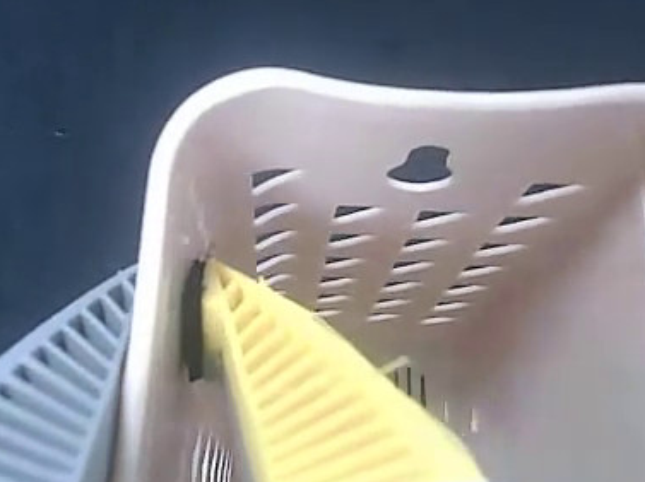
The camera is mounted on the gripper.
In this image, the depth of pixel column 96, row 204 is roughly 0.243 m.
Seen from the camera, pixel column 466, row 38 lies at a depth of 0.259 m.
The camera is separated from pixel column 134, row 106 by 0.248 m.
